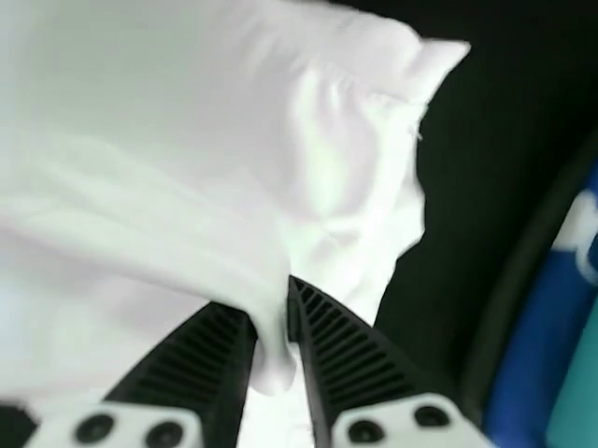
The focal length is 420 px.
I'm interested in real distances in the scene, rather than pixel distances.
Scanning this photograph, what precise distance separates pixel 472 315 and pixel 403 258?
4.3 centimetres

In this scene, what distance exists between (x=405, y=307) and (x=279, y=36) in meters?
0.132

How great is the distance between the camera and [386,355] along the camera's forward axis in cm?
9.5

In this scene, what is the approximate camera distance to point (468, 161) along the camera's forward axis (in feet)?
0.626

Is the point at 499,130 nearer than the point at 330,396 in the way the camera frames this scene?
No

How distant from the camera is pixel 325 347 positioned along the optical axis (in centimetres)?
9.9

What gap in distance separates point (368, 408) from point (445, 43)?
162 millimetres

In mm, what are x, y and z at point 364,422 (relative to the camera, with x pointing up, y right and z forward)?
(-36, 12, 74)

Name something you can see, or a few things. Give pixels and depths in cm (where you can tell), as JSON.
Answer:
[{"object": "blue shirt", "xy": [547, 374], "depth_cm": 16.7}, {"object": "white shirt", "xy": [169, 168]}]

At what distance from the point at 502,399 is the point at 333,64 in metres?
0.158

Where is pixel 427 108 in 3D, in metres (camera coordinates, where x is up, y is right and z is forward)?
(0.047, 0.058, 0.184)

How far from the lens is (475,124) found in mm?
189

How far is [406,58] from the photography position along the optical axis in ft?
0.581

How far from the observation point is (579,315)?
0.163 metres

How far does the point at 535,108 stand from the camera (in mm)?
188

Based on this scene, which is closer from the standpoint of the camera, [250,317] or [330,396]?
[330,396]

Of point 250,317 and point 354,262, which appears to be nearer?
point 250,317

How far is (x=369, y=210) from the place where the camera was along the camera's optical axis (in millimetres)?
179
